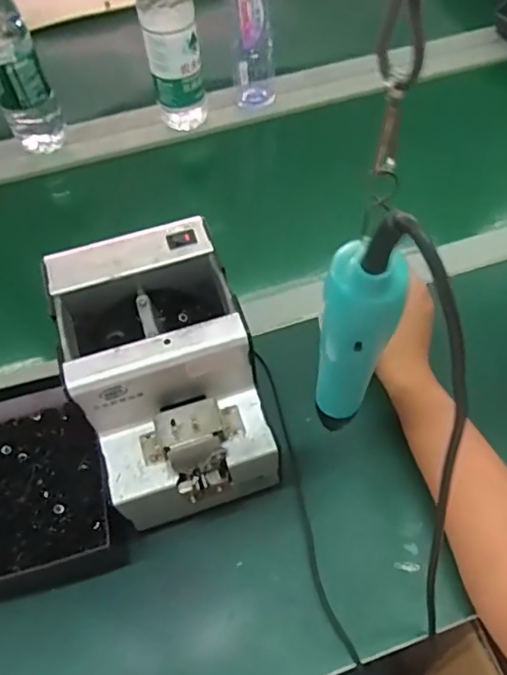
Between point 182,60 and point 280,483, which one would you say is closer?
point 280,483

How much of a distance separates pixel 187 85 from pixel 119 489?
529 mm

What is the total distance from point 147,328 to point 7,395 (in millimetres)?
165

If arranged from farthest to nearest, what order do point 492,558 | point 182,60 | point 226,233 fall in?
1. point 226,233
2. point 182,60
3. point 492,558

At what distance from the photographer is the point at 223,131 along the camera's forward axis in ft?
2.585

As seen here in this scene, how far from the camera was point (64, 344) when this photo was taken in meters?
0.374

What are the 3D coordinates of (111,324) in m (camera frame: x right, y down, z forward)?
(-0.114, -0.010, 0.442)

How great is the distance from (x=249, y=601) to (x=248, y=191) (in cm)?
63.1

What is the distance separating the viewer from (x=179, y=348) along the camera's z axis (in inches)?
14.27

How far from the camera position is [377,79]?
80.8 cm

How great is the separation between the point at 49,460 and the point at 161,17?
50.7cm

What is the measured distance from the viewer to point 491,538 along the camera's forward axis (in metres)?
0.362

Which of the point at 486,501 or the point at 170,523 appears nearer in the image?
the point at 486,501

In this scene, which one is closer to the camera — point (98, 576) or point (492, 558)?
point (492, 558)

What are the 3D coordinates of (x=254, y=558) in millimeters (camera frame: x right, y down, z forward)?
(1, 176, 421)

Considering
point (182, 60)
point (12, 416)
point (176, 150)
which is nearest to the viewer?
point (12, 416)

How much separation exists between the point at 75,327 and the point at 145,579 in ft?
0.680

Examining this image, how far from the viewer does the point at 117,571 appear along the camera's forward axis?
42.6 centimetres

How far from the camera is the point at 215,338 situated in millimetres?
363

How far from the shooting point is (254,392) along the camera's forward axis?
41.2cm

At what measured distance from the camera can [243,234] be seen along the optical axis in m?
0.911

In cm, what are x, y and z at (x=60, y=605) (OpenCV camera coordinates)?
(-15.3, 21.2, 42.1)

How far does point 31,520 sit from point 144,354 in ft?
0.617
